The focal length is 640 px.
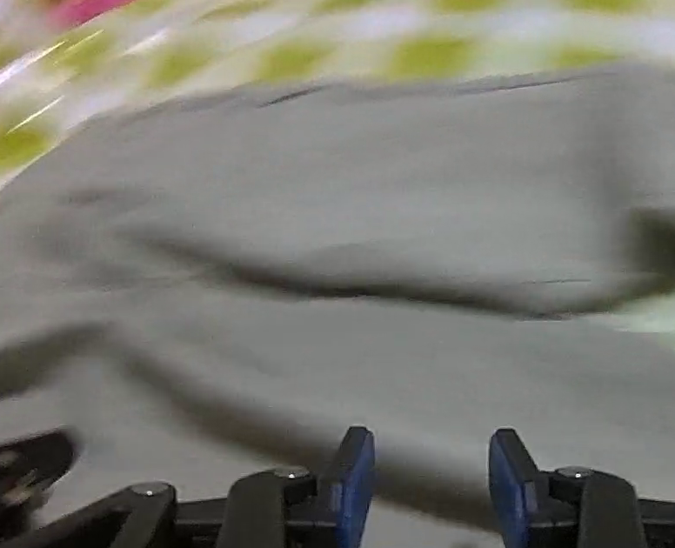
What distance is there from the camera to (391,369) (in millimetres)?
249

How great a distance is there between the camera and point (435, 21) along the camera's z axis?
49.8 centimetres

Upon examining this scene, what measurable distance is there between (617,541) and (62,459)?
23.2 centimetres

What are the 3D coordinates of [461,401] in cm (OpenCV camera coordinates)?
(4.5, 4.7, 23.1)

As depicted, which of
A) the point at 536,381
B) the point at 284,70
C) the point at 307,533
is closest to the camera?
the point at 307,533

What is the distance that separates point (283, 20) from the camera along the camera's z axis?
0.56m

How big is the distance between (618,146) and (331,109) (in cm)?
18.7

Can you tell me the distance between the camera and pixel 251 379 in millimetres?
242

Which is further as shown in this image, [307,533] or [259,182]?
[259,182]

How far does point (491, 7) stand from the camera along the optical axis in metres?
0.50

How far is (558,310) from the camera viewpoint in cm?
25.5

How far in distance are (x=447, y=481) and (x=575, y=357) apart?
7.5 cm

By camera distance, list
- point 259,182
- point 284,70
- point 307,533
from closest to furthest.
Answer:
1. point 307,533
2. point 259,182
3. point 284,70

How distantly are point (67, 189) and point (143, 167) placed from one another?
0.182ft

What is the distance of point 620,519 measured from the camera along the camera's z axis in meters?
0.08

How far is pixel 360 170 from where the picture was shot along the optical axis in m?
0.36

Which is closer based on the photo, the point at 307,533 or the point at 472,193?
the point at 307,533

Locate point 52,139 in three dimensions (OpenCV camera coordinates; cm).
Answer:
(-25.0, -11.6, 51.8)

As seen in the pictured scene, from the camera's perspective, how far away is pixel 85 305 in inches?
11.62

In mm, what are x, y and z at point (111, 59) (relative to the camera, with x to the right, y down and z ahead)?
(-211, -196, 550)

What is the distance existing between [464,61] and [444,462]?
322mm

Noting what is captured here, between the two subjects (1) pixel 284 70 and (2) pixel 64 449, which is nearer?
(2) pixel 64 449

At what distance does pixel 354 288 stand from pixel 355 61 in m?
0.25
